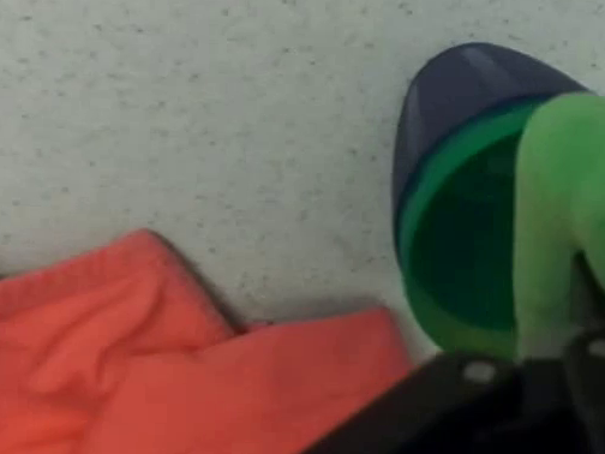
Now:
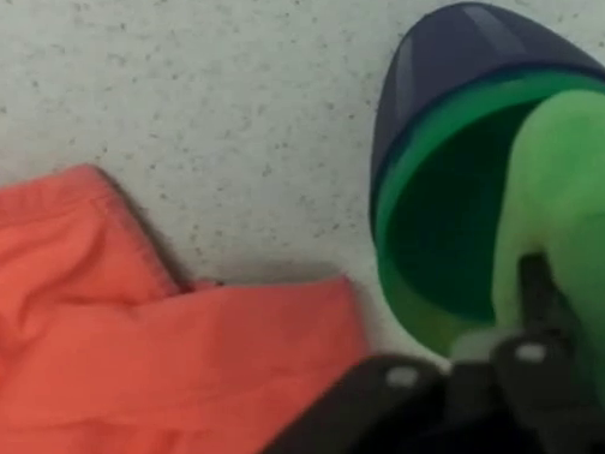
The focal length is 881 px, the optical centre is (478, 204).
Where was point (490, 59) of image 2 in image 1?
[486, 96]
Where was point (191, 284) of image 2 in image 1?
[245, 326]
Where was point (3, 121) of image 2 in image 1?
[65, 200]
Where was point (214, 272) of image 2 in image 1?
[264, 313]
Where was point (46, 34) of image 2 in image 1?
[95, 118]
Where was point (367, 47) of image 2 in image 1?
[380, 95]
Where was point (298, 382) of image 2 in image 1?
[351, 406]
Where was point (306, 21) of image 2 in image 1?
[322, 78]
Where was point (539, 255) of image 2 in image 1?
moved
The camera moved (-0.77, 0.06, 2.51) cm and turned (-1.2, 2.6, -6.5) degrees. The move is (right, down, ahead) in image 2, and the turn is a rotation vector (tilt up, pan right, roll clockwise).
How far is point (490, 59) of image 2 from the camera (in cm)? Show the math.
Same point in image 1: (486, 96)
Lens distortion: small
Without the rotation = (486, 96) rotated by (1.2, -2.6, 6.5) degrees = (459, 77)
Disparity in x = 459 - 490 = -31 px
Pixels from centre = 459 - 478 = -19 px
Depth = (focal length · move right - pixels from centre · move ahead) / disparity = (881 · (-0.77) - (-19) · 2.51) / (-31) = (-678.37 - (-47.69)) / (-31) = -630.68 / (-31) = 20.3 cm
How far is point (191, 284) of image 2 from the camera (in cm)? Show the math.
Same point in image 1: (245, 326)
Lens distortion: small
Without the rotation = (245, 326) rotated by (1.2, -2.6, 6.5) degrees = (191, 279)
Disparity in y = 279 - 284 = -5 px, too small to triangulate
Depth by eye ≈ 30.5 cm
